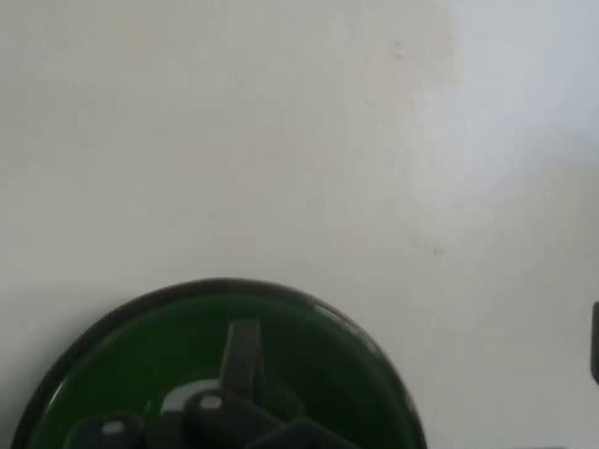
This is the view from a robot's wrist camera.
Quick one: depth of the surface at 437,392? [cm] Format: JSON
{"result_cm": 34.6}
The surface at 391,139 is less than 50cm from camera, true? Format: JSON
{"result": true}
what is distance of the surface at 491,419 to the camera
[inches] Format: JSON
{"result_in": 13.8}
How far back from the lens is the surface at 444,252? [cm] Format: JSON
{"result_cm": 34.8}
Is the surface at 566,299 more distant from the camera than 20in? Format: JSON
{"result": false}
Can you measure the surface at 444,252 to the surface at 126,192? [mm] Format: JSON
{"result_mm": 147}
